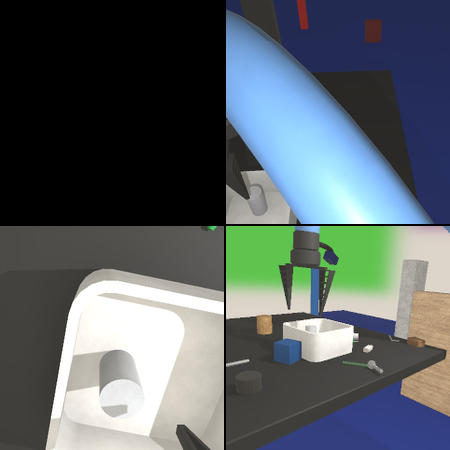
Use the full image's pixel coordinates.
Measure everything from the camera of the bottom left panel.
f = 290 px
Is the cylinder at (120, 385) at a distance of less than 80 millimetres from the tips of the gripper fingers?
Yes
